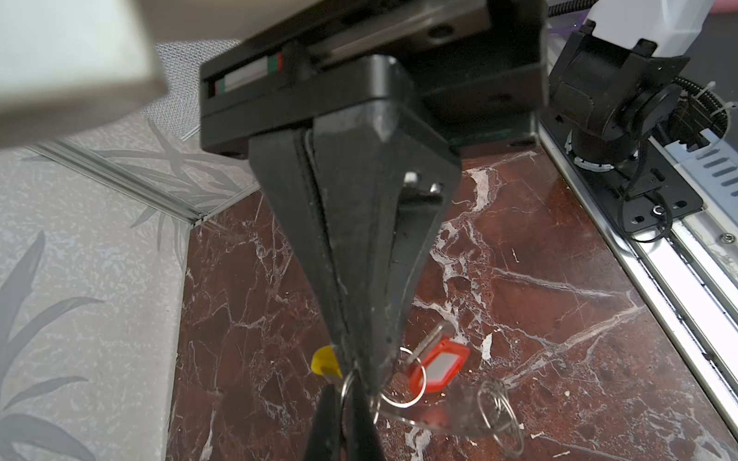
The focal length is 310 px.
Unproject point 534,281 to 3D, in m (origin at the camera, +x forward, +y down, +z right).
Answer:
(0.368, 0.054, 0.185)

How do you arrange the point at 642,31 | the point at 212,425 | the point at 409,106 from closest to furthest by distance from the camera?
1. the point at 409,106
2. the point at 642,31
3. the point at 212,425

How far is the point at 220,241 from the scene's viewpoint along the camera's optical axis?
0.651 m

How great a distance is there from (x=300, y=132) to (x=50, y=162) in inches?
29.21

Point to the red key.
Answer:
[436, 369]

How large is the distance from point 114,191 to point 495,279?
0.751m

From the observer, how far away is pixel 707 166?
0.338 metres

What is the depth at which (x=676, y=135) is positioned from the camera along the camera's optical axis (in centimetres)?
36.0

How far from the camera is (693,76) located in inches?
14.64

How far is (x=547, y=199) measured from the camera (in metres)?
0.394

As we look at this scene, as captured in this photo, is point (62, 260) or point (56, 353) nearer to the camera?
point (56, 353)

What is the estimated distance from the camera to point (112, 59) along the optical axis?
2.8 cm

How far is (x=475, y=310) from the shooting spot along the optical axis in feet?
1.257

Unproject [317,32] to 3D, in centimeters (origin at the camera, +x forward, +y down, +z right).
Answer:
(7.6, -4.6, -1.3)

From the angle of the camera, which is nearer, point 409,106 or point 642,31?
point 409,106

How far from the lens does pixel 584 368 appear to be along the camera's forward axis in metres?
0.323

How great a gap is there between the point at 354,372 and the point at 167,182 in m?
0.765

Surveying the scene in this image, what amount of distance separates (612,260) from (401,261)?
0.336 meters
